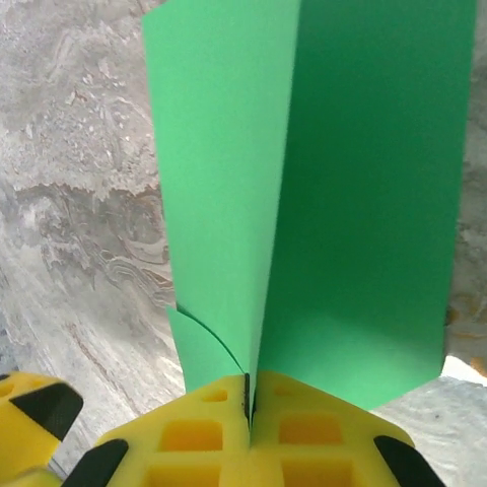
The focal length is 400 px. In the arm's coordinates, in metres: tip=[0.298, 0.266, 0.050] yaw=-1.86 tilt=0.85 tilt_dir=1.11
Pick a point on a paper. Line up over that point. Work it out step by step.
Paper: at (330, 103)
Spot straight below the gripper: (325, 346)
Offset right in the picture ≈ -0.001 m
Offset up in the picture ≈ 0.064 m
Picture right, in the arm's axes = (cos(yaw), sin(yaw)) = (cos(-1.86), sin(-1.86)) = (-0.285, -0.958)
Picture up, in the arm's axes = (-sin(yaw), cos(yaw)) = (0.958, -0.285)
Move = offset right × picture right + offset up × picture up = -0.001 × (-0.285, -0.958) + 0.064 × (0.958, -0.285) = (0.062, -0.017) m
Goal = tip + move = (0.298, 0.266) + (0.062, -0.017) = (0.360, 0.249) m
Length of the move = √(0.062² + (-0.017)²) = 0.064 m
Lined up before the move (within 0.02 m)? 0.064 ≥ 0.02, so no
